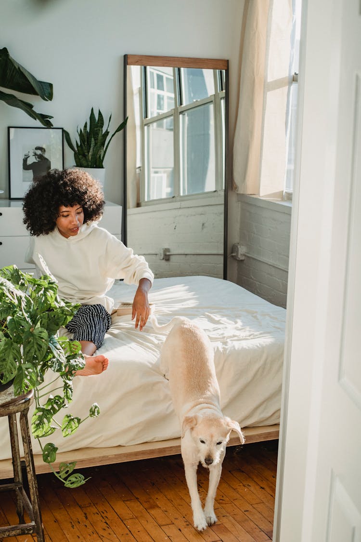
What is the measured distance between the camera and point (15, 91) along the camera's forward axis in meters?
4.03

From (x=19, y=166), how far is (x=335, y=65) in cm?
332

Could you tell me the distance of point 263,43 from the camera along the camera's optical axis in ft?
13.8

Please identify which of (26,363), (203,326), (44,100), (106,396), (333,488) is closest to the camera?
(333,488)

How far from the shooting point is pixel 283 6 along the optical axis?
3.93 m

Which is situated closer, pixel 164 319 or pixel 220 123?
pixel 164 319

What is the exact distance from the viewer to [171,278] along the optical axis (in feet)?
12.1

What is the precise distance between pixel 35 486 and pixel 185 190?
291 centimetres

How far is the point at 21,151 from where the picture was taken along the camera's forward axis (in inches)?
163

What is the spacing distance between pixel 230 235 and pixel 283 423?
3.34 m

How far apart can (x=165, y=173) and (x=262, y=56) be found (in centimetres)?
107

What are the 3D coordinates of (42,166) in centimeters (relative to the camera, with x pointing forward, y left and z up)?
(418, 97, 73)

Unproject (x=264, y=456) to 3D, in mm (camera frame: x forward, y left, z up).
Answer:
(2740, -383, -851)

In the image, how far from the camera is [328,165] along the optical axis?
1.18 m

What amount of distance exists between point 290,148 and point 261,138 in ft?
0.73

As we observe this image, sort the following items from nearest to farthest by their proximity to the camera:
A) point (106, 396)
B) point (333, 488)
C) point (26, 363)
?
point (333, 488)
point (26, 363)
point (106, 396)

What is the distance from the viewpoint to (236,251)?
15.4ft

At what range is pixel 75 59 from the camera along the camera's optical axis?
418 centimetres

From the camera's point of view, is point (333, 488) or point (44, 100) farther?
point (44, 100)

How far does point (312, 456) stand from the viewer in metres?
1.27

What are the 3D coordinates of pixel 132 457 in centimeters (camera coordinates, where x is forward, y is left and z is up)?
(233, 19, -73)

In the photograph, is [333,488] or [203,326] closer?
[333,488]

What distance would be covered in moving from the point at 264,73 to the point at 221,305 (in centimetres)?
188
